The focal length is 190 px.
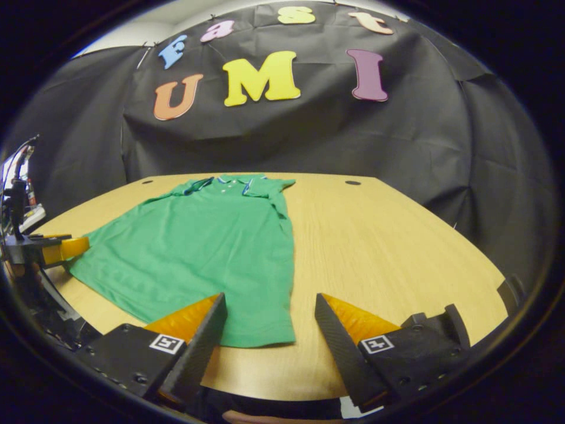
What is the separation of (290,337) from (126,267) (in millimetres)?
236

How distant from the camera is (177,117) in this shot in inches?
28.13

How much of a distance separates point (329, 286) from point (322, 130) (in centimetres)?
67.8

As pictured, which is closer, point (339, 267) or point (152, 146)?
point (339, 267)

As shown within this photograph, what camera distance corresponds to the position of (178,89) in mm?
652

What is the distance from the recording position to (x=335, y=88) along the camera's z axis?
0.564 m

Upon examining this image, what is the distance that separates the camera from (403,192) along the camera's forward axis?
0.663m

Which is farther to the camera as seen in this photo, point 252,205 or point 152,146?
point 152,146

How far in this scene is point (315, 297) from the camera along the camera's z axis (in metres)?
0.171

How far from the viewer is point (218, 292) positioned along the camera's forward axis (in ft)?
0.570

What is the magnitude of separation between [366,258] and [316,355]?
161mm

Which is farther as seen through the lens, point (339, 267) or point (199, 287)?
point (339, 267)

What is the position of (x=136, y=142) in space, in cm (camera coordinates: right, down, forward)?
(-85.0, -47.6, 77.6)

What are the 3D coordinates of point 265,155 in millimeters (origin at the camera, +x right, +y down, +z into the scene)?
(-71, -271, 762)

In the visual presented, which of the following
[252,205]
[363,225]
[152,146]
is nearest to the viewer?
[363,225]

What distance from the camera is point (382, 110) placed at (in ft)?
1.845

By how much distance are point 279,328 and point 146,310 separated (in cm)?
14.1

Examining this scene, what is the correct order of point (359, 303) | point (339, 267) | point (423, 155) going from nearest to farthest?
point (359, 303) < point (339, 267) < point (423, 155)

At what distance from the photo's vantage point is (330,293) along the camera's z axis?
0.175 metres

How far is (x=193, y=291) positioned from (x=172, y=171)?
892mm

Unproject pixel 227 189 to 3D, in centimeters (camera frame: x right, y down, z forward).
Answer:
(-15.6, -7.4, 51.3)

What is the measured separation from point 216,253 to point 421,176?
79.1 cm

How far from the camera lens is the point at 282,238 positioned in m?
0.279
